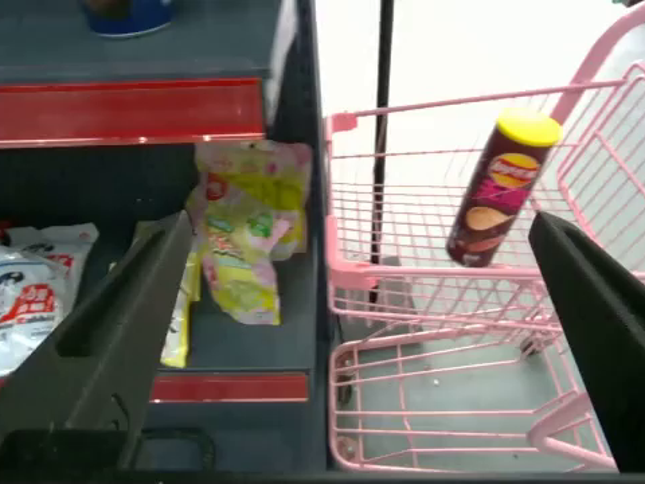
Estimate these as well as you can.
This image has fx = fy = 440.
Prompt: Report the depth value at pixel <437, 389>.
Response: 0.885 m

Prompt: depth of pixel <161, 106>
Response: 0.278 m

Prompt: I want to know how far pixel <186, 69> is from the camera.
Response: 0.267 m

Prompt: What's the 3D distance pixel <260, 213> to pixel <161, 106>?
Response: 0.264 m

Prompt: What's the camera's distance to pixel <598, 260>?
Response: 0.100 m

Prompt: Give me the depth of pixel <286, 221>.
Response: 0.548 m

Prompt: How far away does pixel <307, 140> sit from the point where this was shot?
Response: 0.561 m

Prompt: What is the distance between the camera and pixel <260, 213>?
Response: 0.536 m

